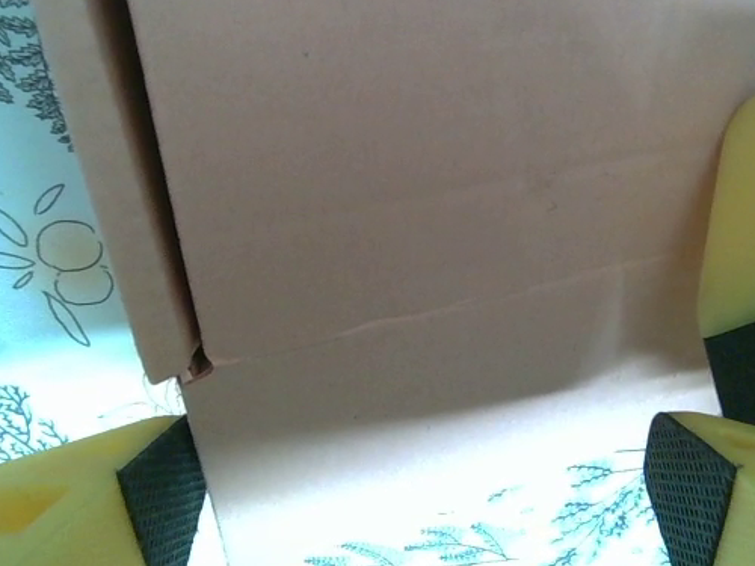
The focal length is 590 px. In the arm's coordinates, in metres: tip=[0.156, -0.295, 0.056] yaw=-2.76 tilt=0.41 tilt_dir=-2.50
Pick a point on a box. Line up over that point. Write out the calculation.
Box: pixel (399, 153)
Where the gripper would land: (413, 419)
Offset right in the image ≈ -0.002 m
Offset up in the image ≈ 0.046 m
Image right, in the arm's axes = (cos(yaw), sin(yaw)) = (cos(-2.76), sin(-2.76)) = (-0.928, -0.372)
Image up, in the arm's axes = (-sin(yaw), cos(yaw)) = (0.372, -0.928)
Move = offset right * image right + offset up * image up = -0.002 * (-0.928, -0.372) + 0.046 * (0.372, -0.928) = (0.019, -0.042) m
Target = tip + move = (0.156, -0.295) + (0.019, -0.042) = (0.175, -0.337) m
Distance to move = sqrt(0.019^2 + (-0.042)^2) = 0.046 m
Already lined up (within 0.02 m)? 0.046 >= 0.02, so no
